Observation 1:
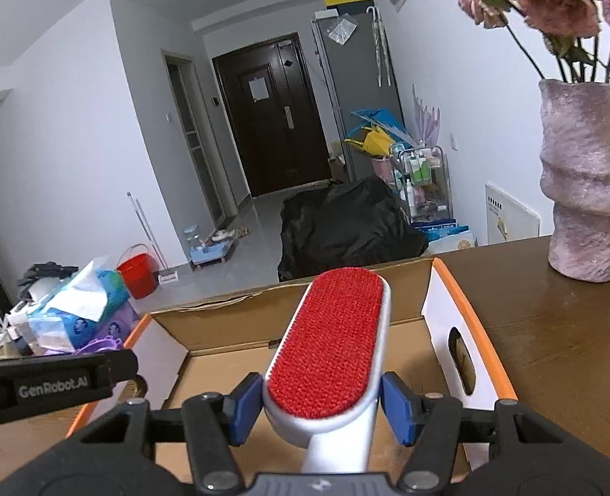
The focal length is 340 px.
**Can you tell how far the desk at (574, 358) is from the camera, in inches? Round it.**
Approximately 9 inches.

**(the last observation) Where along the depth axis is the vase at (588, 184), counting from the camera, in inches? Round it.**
Approximately 11 inches.

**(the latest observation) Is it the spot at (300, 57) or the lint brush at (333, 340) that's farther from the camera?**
The spot at (300, 57).

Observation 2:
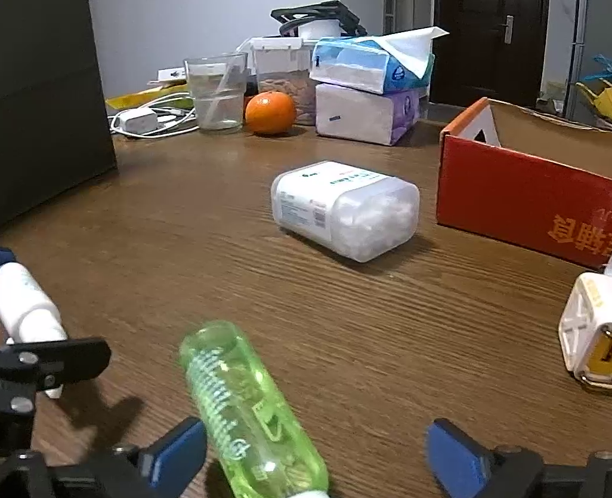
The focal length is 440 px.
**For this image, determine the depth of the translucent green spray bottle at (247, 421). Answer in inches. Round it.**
Approximately 6 inches.

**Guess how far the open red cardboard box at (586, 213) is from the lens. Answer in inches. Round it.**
Approximately 10 inches.

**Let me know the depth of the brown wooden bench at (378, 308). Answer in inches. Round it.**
Approximately 9 inches.

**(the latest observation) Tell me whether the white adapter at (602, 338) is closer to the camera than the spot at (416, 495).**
No.

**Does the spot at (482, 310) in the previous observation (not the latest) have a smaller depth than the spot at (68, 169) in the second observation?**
Yes.

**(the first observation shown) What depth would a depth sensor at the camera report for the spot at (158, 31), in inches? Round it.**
Approximately 108 inches.

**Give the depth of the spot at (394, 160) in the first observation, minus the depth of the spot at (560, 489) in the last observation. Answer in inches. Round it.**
72 inches.

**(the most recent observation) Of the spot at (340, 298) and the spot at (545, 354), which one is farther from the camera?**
The spot at (340, 298).

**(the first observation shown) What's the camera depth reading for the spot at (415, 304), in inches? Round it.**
Approximately 13 inches.

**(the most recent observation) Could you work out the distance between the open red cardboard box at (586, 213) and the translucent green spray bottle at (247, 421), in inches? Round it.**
Approximately 10 inches.

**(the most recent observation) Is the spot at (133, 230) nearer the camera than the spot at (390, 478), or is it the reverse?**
The spot at (390, 478).

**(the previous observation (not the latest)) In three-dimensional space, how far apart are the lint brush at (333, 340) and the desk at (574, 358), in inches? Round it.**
Approximately 10 inches.

